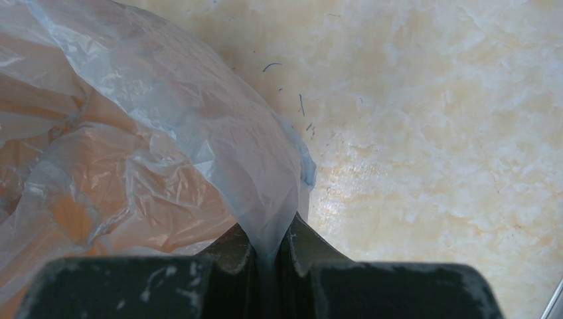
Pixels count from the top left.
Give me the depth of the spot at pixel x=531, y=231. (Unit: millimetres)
Around 344 mm
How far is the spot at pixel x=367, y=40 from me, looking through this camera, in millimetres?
Around 308 mm
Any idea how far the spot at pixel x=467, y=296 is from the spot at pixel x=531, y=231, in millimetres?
Around 428 mm
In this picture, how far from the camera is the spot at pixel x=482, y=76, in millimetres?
Around 312 mm
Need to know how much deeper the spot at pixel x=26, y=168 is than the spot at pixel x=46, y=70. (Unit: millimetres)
Around 36 mm
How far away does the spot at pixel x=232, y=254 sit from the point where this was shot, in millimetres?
Around 76 mm
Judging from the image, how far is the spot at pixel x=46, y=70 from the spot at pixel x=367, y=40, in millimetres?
Around 295 mm
